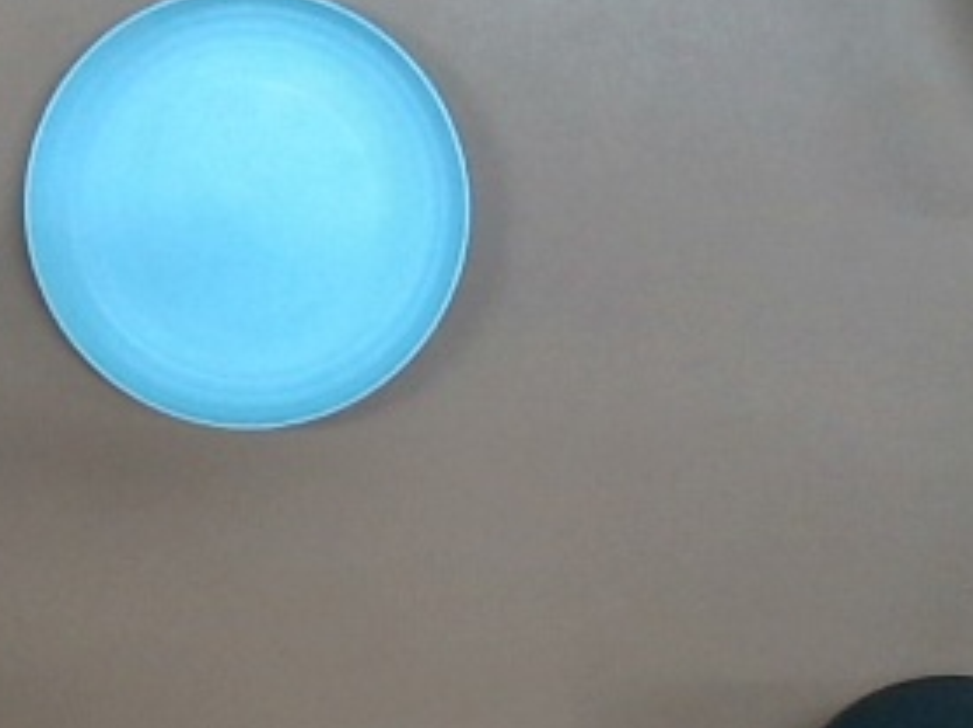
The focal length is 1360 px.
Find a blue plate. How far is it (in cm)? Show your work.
Position in the image: (250, 180)
Edge pixels: (26, 206), (467, 206)
Size in the image = 467 - 26 = 441 px
Real size: about 20.0 cm
Distance = focal length * real size / size in the image = 1360 * 20.0 / 441 = 61.7 cm
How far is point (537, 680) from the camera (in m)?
0.660
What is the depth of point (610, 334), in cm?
62.9
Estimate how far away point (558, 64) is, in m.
0.609
